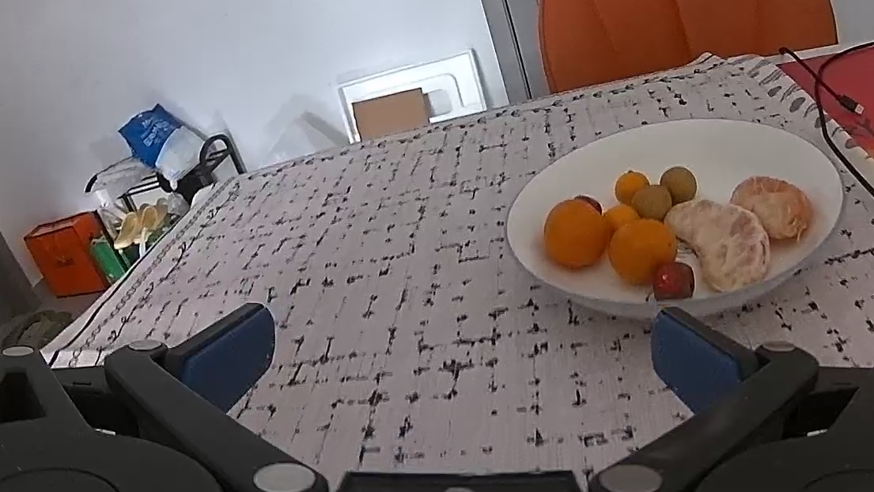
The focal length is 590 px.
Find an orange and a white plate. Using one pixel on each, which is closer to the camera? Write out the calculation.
Orange: pixel (576, 233), depth ≈ 33.7 cm
White plate: pixel (721, 151), depth ≈ 39.1 cm
Compare the depths: 33.7 < 39.1
Answer: orange
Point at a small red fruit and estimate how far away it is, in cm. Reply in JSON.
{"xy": [673, 280], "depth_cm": 28.5}
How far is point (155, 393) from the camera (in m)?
0.071
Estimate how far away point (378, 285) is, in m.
0.407
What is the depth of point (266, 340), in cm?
12.3
